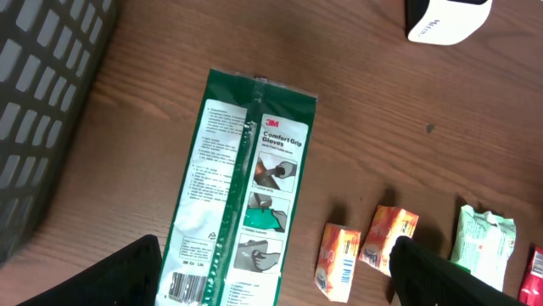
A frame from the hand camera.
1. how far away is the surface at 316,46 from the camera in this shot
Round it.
The camera is 0.37 meters from the surface at 316,46.
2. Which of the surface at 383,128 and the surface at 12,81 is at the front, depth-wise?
The surface at 12,81 is closer.
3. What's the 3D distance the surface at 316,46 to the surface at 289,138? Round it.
Around 0.13 meters, point to point.
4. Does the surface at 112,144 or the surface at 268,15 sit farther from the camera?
the surface at 268,15
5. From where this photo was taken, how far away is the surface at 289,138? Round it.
0.34 meters or so.
